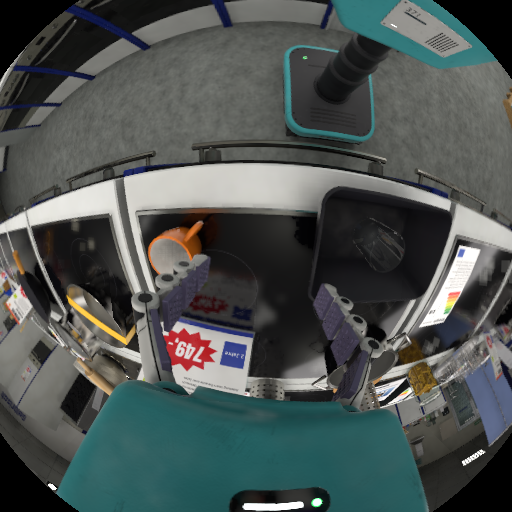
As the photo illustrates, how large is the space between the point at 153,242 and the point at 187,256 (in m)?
0.076

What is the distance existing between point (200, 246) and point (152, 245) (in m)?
0.072

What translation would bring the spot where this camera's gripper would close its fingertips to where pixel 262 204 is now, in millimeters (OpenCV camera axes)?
(3, -99, 115)

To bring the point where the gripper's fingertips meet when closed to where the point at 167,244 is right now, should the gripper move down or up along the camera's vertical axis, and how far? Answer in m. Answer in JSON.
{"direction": "up", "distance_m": 0.043}

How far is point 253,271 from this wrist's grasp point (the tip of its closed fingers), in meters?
0.163

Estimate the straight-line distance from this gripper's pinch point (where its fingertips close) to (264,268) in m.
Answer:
0.158

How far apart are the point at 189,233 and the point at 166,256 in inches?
3.14

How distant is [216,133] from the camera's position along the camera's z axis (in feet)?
3.175

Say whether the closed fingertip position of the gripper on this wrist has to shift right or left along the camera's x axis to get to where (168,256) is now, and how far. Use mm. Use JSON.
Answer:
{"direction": "left", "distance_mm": 147}

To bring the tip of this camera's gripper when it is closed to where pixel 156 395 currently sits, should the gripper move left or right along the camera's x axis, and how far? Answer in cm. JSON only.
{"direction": "left", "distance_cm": 2.9}

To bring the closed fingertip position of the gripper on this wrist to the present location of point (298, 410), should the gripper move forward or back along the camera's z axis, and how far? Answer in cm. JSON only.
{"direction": "back", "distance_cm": 11.0}

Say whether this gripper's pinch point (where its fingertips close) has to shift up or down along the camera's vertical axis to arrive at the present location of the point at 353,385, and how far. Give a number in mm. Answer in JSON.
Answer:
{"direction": "down", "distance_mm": 28}

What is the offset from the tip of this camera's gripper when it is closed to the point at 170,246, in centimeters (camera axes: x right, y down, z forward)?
(-14.6, -4.1, 13.7)

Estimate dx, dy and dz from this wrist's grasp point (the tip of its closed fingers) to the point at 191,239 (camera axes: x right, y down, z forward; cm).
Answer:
(-9.5, -4.8, 9.8)

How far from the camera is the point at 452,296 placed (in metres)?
0.300

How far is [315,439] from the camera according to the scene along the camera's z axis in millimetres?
26

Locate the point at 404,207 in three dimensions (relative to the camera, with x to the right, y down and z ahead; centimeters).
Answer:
(22.6, -7.4, 21.6)

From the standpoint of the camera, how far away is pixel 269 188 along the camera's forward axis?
0.250 m

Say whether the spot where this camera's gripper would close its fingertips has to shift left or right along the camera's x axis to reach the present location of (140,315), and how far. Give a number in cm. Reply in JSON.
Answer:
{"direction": "left", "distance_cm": 6.2}

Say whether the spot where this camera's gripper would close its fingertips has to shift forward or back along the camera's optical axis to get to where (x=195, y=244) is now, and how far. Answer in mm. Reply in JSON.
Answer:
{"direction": "forward", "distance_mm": 103}
